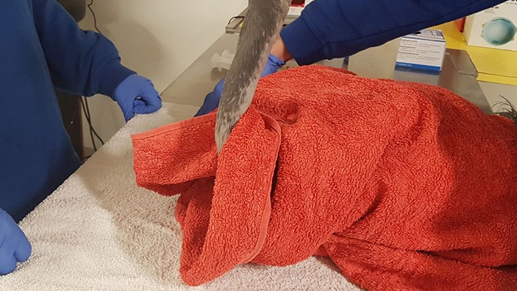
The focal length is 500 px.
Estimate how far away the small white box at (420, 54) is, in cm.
120.2
